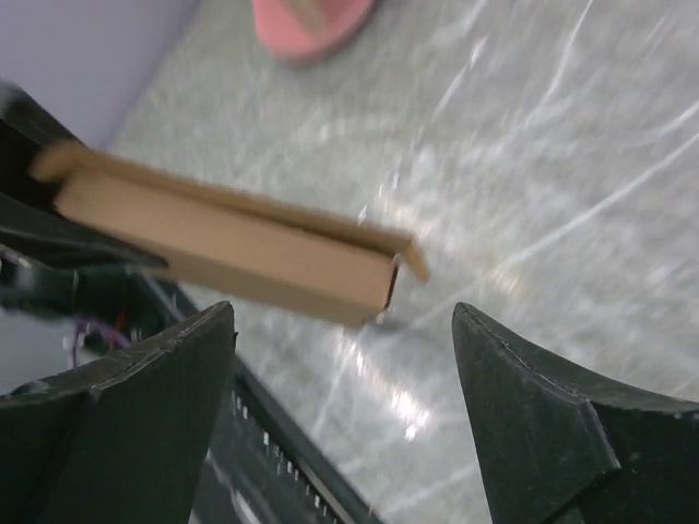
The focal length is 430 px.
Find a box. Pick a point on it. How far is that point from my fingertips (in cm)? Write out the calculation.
Where the fingertips would meet: at (342, 313), depth ≈ 14.9 cm
Box: at (323, 266), depth ≈ 25.2 cm
Ahead = object depth - fingertip depth = 25.2 - 14.9 = 10.3 cm
Right of the fingertips ≈ -1.4 cm
Down from the fingertips ≈ -1.4 cm
Total distance = √(ahead² + right² + down²) = √(10.3² + (-1.4)² + (-1.4)²) = 10.5 cm
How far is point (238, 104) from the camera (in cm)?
59.5
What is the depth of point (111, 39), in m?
0.674
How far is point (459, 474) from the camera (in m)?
0.346
